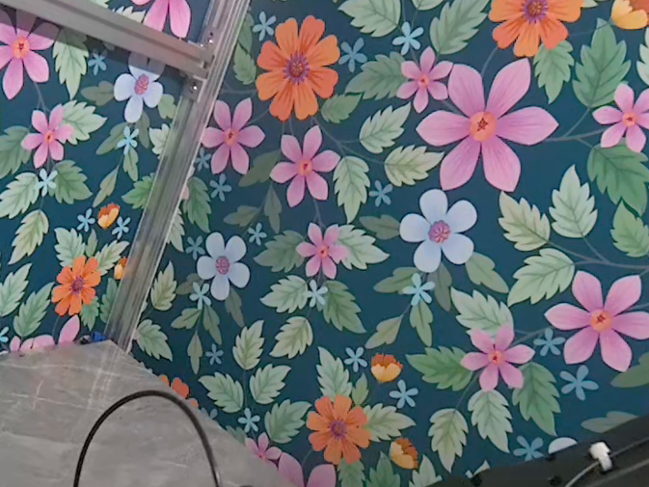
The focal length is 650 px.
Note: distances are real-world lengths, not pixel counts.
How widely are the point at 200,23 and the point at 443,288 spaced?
1.485 feet

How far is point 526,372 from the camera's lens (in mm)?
757

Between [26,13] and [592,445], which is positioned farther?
[26,13]

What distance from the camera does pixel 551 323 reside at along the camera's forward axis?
2.456 ft

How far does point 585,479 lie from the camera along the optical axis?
1.008 ft

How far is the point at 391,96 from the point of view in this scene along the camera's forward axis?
2.701ft

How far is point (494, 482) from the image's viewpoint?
32.7cm

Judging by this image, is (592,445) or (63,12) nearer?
(592,445)

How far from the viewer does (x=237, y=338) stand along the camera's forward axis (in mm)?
907

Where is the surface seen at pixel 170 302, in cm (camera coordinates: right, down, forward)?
(-23.9, 8.5, 95.5)

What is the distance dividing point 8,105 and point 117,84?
15.4cm

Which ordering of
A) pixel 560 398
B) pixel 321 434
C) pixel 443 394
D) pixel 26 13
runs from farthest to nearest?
pixel 321 434, pixel 443 394, pixel 560 398, pixel 26 13

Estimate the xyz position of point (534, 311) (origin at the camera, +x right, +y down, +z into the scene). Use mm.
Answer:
(225, 76, 755)

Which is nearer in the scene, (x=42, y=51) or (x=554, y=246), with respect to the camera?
(x=42, y=51)

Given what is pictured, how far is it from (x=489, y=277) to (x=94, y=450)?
48.2 centimetres

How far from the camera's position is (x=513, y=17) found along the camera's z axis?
2.521ft

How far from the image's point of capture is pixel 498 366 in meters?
0.769

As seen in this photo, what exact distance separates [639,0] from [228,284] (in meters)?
0.556

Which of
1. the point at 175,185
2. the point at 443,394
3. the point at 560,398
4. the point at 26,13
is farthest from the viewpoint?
the point at 175,185

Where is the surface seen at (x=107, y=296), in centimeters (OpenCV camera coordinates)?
(-32.9, 7.5, 93.0)

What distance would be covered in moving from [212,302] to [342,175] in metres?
0.253

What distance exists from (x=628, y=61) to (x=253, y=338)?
523 millimetres

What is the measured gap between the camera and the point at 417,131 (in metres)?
0.811
